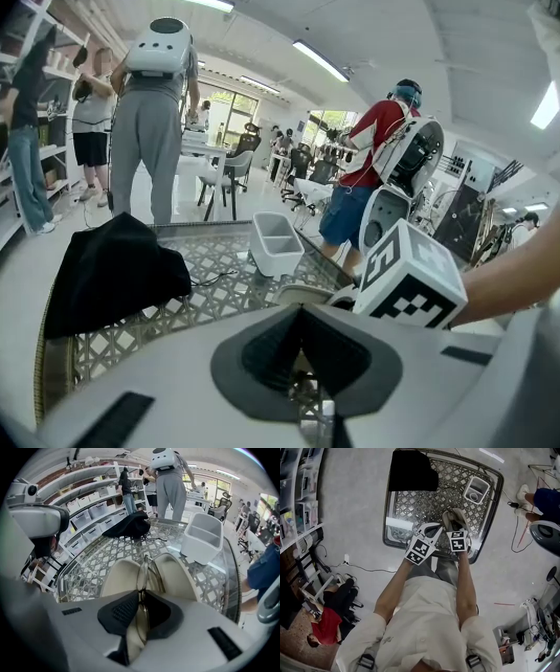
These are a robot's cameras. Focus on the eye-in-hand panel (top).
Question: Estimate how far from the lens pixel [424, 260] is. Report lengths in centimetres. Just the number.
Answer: 7.8

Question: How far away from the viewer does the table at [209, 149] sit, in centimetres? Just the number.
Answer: 116.3

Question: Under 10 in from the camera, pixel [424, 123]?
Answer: No.

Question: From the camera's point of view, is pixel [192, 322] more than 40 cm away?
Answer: No.

